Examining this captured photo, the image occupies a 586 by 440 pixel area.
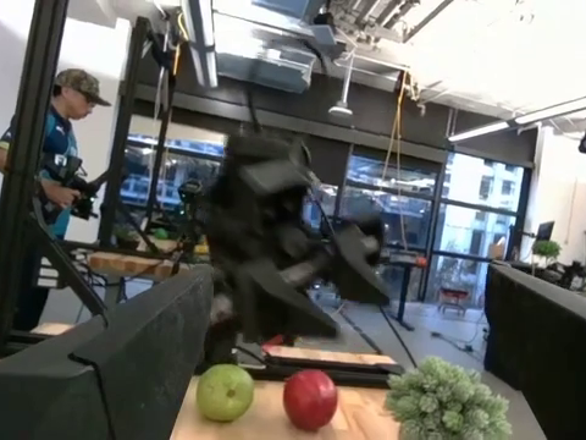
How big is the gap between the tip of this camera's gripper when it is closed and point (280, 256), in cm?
22.1

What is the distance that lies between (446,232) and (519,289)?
4.850m

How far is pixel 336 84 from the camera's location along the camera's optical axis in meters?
4.383

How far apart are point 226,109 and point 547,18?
2942 mm

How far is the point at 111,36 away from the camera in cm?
367.0

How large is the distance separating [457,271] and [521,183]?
1.403 meters

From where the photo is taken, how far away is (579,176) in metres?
4.277

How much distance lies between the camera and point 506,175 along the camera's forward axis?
4709mm

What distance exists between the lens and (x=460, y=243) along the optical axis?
15.123 feet

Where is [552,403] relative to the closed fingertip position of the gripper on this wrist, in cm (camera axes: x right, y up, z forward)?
(3.5, -2.0, -3.2)

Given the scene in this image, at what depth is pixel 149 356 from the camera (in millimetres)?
76

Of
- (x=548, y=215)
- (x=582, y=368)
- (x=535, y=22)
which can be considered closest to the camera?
(x=582, y=368)

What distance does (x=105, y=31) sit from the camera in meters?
3.665

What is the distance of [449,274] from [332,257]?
4678 millimetres

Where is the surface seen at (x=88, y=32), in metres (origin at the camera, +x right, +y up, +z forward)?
(-1.836, 1.691, 3.639)

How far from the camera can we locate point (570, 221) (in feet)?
13.773

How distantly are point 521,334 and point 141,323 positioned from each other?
0.080 metres

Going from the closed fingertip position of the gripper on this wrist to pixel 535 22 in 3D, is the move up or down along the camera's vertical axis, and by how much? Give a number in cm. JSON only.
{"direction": "up", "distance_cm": 163.2}

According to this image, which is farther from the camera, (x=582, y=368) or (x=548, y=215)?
(x=548, y=215)

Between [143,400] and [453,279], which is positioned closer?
[143,400]

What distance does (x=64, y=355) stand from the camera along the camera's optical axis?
0.064 meters

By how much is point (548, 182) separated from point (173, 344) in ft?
17.427

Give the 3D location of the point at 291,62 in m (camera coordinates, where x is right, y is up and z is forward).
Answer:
(-0.012, 1.543, 3.873)

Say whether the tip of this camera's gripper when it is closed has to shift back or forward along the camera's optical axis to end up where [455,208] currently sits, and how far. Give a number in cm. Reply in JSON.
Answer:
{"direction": "forward", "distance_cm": 450.7}

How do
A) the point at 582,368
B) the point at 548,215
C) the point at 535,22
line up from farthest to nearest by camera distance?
1. the point at 548,215
2. the point at 535,22
3. the point at 582,368

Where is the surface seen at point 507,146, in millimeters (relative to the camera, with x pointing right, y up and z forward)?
(2669, 920, 4723)

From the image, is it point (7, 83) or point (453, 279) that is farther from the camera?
point (453, 279)
